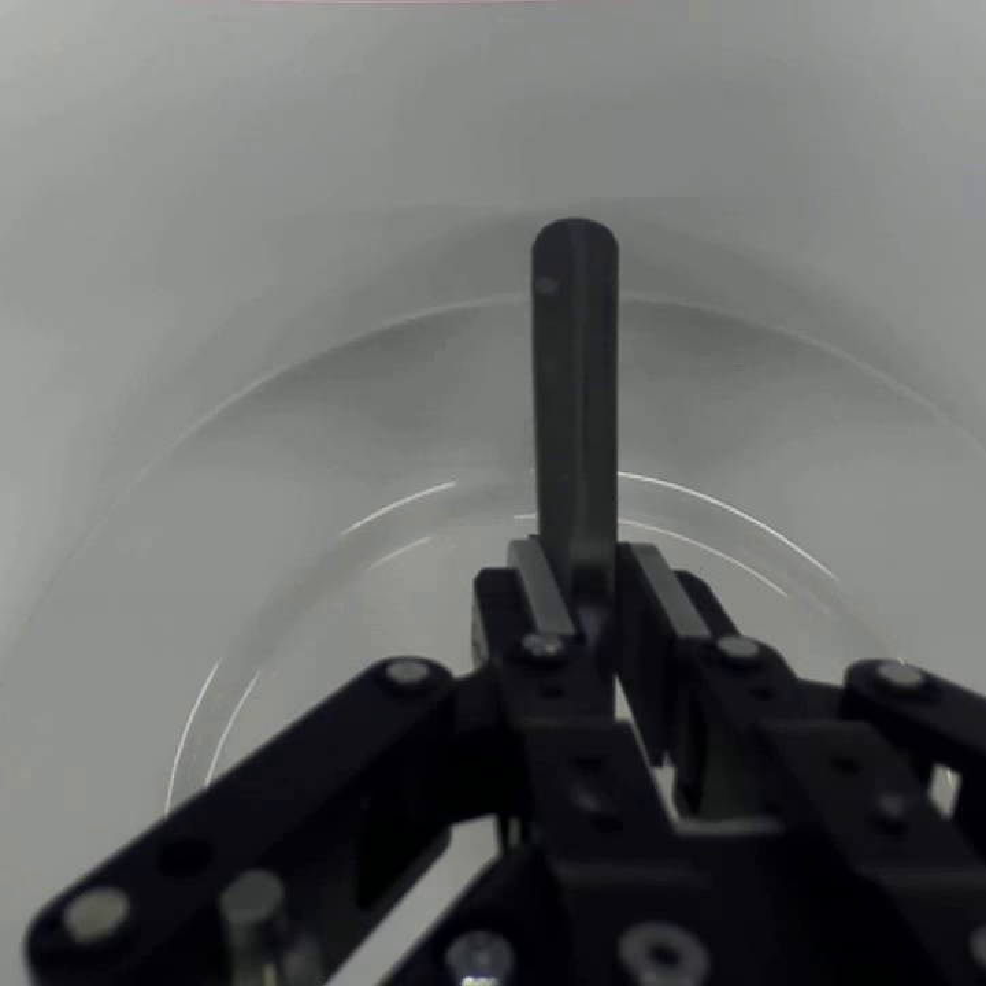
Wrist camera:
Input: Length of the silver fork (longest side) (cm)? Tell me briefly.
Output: In real life, the silver fork is about 6.5 cm long.
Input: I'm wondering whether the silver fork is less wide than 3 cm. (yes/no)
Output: yes
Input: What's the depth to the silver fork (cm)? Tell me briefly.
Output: Measured from the camera, the silver fork is 16.4 cm away.
